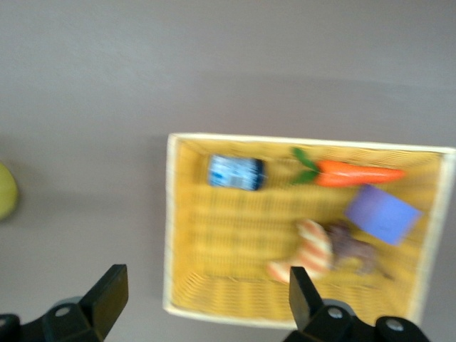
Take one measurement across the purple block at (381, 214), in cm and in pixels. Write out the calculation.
True span ≈ 6.1 cm
Opposite edges: (371, 234), (392, 196)
Span in pixels = sqrt((392 - 371)^2 + (234 - 196)^2) = 43 px
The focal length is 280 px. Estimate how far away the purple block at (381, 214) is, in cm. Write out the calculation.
Depth = focal length * true span / span in pixels = 280 * 6.1 / 43 = 39.7 cm
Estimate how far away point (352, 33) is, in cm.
40.6
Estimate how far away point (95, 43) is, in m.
0.41
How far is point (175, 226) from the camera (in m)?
0.40
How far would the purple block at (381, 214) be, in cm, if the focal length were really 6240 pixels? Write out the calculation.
Depth = focal length * true span / span in pixels = 6240 * 6.1 / 43 = 885.2 cm
